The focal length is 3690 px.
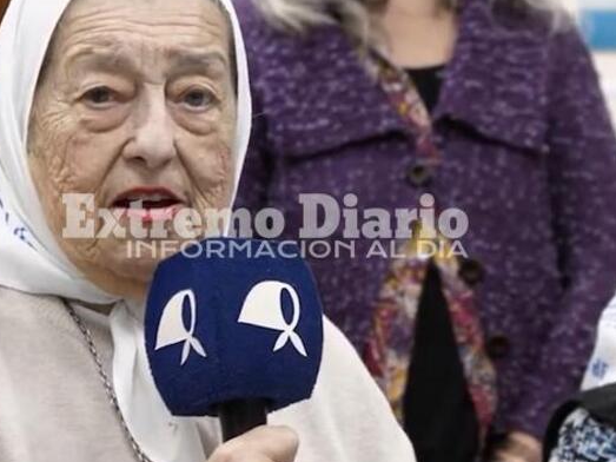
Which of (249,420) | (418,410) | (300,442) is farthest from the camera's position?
(418,410)

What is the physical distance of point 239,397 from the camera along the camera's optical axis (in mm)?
3035

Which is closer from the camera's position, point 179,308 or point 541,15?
point 179,308

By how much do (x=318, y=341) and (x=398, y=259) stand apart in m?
1.99

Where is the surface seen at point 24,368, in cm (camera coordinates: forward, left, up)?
(351, 27, -13)

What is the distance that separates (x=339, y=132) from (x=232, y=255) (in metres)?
2.13

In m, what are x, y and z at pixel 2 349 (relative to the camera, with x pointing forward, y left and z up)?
(3.50, 0.29, -0.11)

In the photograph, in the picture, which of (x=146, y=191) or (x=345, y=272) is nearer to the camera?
(x=146, y=191)

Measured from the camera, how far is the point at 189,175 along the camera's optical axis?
3575 mm

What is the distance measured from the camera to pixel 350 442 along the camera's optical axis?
3.82 metres

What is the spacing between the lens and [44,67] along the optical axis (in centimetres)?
362

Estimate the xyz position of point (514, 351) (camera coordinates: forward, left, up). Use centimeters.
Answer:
(531, -30, -17)

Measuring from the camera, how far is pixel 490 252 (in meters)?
5.28

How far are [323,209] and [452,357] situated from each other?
0.91ft

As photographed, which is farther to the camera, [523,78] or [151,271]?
[523,78]

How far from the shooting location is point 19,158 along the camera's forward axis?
142 inches

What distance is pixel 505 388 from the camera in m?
5.30

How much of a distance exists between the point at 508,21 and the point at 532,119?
0.20 metres

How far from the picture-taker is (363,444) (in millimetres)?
3831

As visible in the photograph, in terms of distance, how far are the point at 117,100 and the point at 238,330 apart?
0.55 metres

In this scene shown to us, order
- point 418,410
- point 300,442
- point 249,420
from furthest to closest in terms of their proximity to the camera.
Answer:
point 418,410 → point 300,442 → point 249,420

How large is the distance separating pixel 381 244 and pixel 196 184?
1676 mm

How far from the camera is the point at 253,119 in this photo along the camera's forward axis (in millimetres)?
5241
